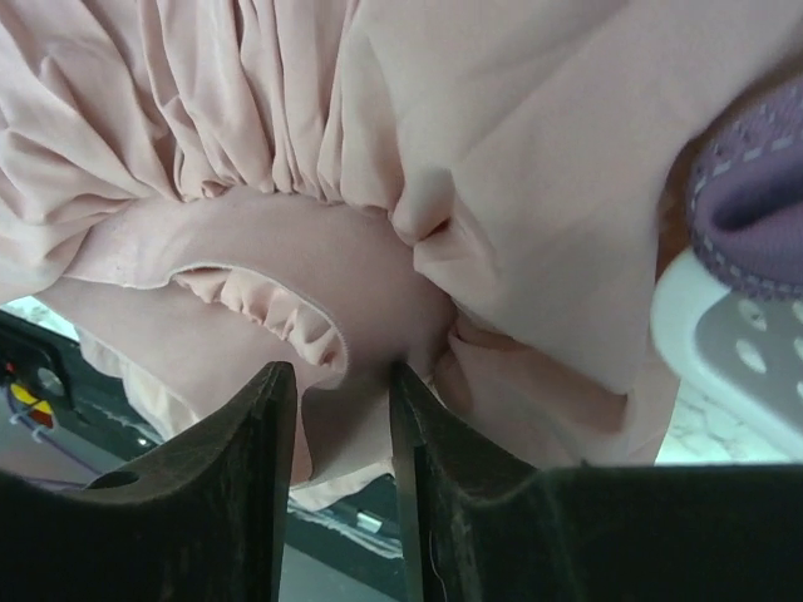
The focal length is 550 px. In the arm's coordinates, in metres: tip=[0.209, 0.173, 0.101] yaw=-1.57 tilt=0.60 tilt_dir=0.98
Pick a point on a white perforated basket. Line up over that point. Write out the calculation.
White perforated basket: at (784, 360)
Where the gripper would land: (341, 373)
Error right in the image ≈ 0.097 m
Error up in the image ≈ 0.020 m
Image right, in the arm's axes = (cos(yaw), sin(yaw)) = (cos(-1.57), sin(-1.57)) = (0.001, -1.000)
Image up, in the arm's axes = (-sin(yaw), cos(yaw)) = (1.000, 0.001)
Move = error right × image right + error up × image up = 0.097 × (0.001, -1.000) + 0.020 × (1.000, 0.001) = (0.020, -0.097) m
Goal = tip + move = (0.209, 0.173) + (0.020, -0.097) = (0.229, 0.076) m
Distance to move = √(0.020² + (-0.097)²) = 0.099 m
Lined up to begin with (within 0.02 m)? 0.099 ≥ 0.02, so no
